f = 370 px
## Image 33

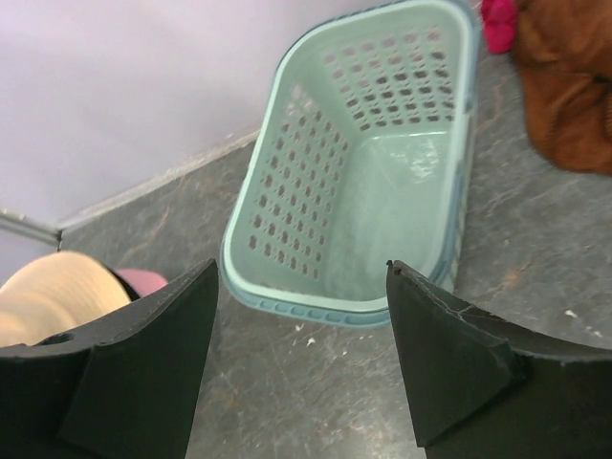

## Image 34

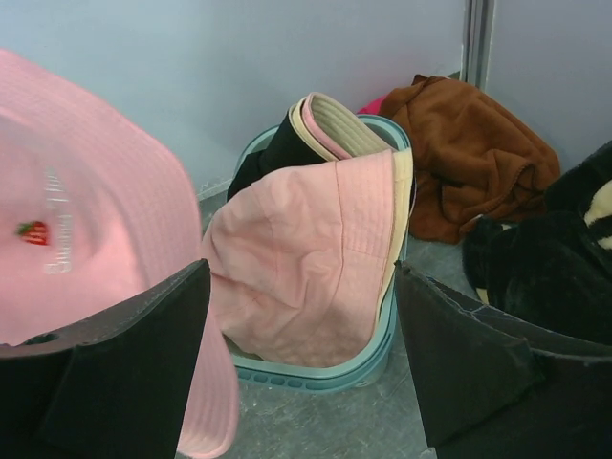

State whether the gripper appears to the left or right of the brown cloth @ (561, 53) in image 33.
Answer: left
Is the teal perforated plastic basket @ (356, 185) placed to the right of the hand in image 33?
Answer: yes
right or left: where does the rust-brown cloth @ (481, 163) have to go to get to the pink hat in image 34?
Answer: left
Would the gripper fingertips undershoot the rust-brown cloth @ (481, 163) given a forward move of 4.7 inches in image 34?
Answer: yes
